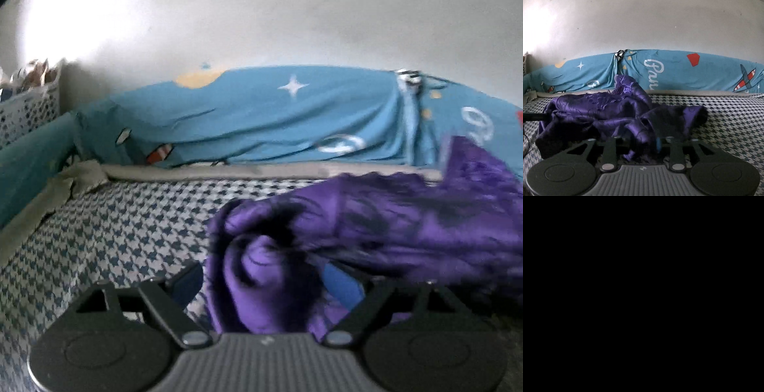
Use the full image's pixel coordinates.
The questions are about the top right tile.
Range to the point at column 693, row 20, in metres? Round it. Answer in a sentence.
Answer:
Relative to the camera, the point at column 693, row 20 sits at a depth of 0.46 m.
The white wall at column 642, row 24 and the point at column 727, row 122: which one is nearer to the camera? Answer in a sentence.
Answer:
In the comparison between the white wall at column 642, row 24 and the point at column 727, row 122, the closer to the camera is the point at column 727, row 122.
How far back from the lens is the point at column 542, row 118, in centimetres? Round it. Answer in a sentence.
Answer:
From the viewpoint of this photo, the point at column 542, row 118 is 24 cm away.
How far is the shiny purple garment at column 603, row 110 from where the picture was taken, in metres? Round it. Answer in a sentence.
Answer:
The estimated depth of the shiny purple garment at column 603, row 110 from the camera is 0.27 m.
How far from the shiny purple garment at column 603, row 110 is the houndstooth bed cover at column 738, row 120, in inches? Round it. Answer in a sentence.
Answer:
A string stretched from the houndstooth bed cover at column 738, row 120 to the shiny purple garment at column 603, row 110 would measure 16 in.
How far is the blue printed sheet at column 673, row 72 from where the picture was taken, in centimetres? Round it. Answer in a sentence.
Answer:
The estimated depth of the blue printed sheet at column 673, row 72 from the camera is 48 cm.
